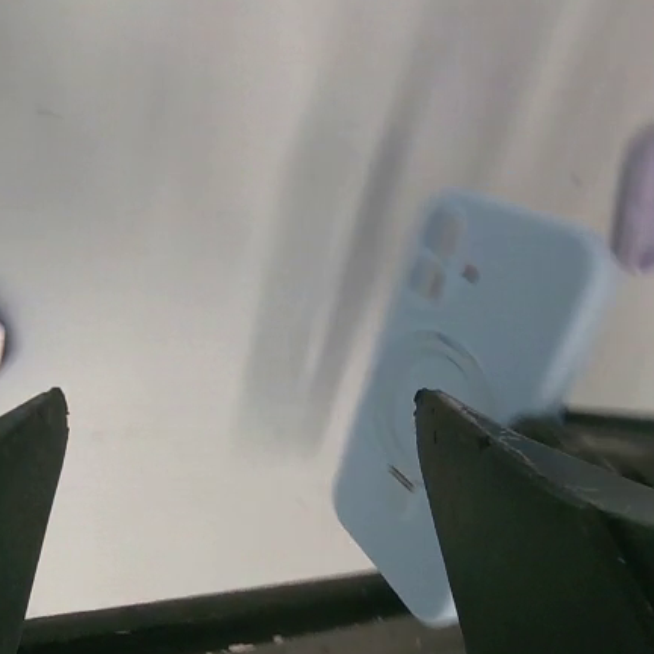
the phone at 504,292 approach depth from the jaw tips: 4.9 cm
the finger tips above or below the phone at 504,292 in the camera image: below
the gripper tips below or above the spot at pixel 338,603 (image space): above
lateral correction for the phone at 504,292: right
